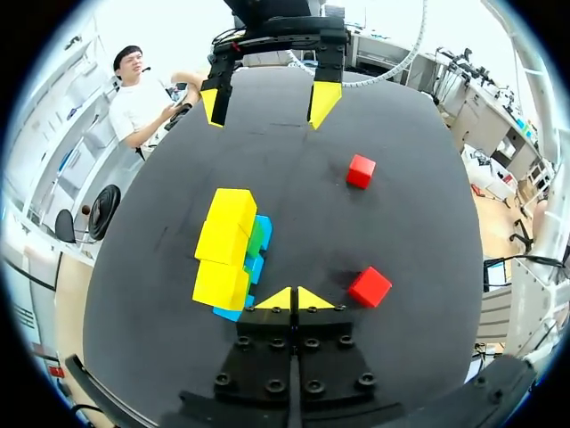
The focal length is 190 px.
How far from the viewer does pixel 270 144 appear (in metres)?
0.29

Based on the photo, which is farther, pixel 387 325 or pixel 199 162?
pixel 199 162

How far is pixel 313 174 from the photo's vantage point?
26.1 centimetres

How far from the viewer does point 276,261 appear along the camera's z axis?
0.21 m

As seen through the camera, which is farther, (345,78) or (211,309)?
(345,78)

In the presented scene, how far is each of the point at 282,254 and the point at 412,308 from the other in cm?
17.2

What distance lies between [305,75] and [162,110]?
0.99m

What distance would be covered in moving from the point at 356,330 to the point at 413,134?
37.1 centimetres

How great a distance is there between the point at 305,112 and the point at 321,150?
4.62 inches

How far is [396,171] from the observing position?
259 millimetres

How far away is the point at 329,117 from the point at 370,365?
0.40 m

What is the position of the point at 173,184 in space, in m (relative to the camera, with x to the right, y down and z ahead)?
(-0.208, -0.059, 0.272)

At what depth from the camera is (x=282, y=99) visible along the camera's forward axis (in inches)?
14.44

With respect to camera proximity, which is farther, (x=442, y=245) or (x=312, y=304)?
(x=442, y=245)

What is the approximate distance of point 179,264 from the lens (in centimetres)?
21.0

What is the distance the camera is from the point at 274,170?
268mm

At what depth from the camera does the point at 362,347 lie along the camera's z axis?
157 mm

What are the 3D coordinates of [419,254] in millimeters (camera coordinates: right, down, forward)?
(161, 47, 199)

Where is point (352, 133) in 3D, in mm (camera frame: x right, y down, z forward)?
(105, -152, 300)

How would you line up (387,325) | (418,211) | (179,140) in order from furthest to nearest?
(179,140), (418,211), (387,325)

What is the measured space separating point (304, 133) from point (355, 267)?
234 mm

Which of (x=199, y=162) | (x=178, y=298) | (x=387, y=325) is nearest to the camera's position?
(x=387, y=325)

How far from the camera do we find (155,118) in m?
0.81
